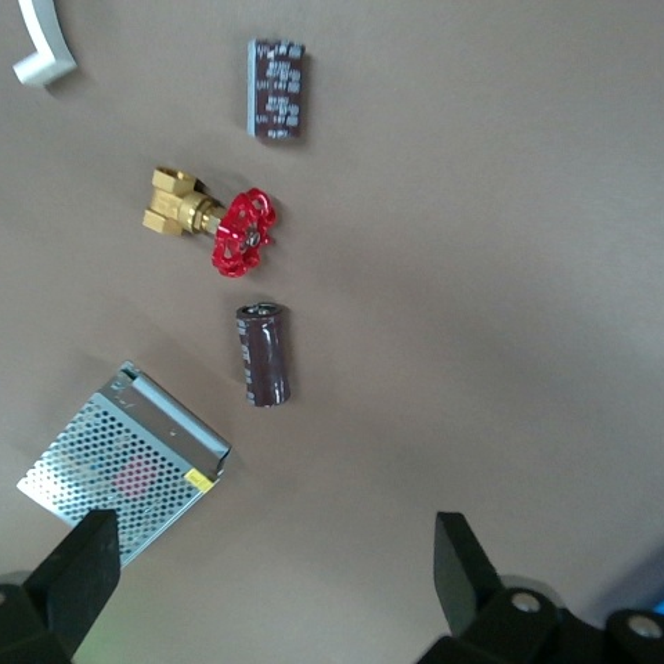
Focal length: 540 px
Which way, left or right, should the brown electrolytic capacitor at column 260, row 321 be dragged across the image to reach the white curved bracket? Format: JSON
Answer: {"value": "left"}
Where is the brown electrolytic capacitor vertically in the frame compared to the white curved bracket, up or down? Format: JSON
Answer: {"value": "down"}
